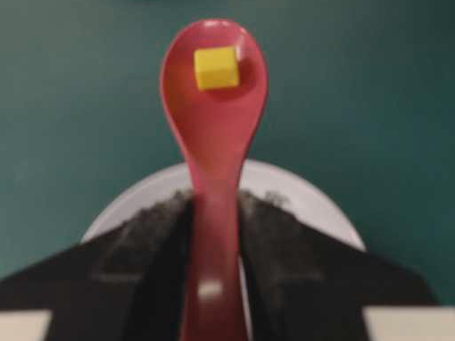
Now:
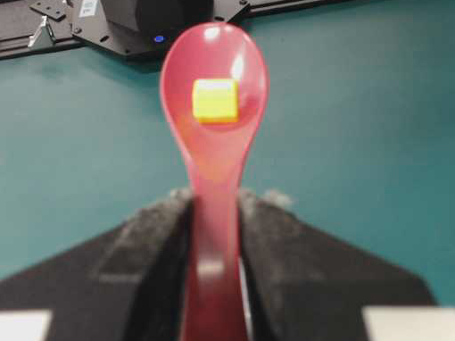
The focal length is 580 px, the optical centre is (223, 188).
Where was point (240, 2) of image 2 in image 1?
out of view
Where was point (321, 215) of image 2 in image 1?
[327, 119]
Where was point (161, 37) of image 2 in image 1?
out of view
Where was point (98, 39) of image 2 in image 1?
out of view
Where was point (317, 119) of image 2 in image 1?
out of view
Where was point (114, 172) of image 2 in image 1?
[80, 67]
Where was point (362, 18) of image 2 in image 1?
out of view
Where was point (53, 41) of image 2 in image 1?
out of view
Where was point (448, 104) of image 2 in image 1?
out of view
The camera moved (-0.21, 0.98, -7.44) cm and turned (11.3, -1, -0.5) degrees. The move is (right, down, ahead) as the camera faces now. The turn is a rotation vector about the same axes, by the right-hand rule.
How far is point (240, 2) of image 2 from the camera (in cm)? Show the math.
In image 1: out of view, so can't triangulate
Depth ≈ 64.4 cm
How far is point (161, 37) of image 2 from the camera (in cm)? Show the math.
In image 1: out of view, so can't triangulate
Depth ≈ 61.0 cm
